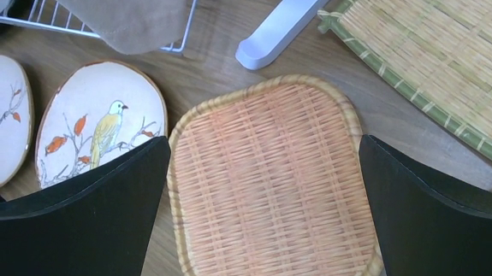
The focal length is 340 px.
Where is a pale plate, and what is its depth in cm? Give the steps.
Position in the image: (15, 96)
Endpoints: (16, 62), (16, 171)
Size in the image = 171 - 62 = 109 px
Actual size ≈ 14.7 cm
Depth = focal length × actual size / size in the image = 340 × 14.7 / 109 = 45.9 cm
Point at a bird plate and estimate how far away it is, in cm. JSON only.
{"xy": [107, 109], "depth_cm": 40.2}
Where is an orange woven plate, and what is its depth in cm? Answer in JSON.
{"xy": [272, 220], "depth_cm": 31.1}
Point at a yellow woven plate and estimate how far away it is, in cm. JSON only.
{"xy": [447, 16], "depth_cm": 28.7}
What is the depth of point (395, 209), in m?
0.104
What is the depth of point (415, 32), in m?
0.293
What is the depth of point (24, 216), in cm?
6.6
